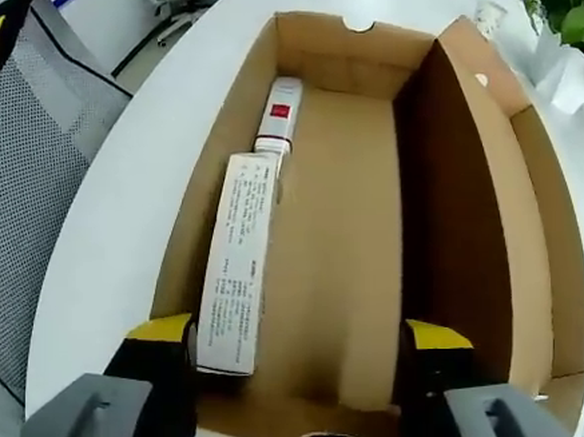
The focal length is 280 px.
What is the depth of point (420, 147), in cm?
22.7
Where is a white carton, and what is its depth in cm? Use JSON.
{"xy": [230, 308], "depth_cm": 11.6}
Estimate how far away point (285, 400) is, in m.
0.141
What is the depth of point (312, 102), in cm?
27.3
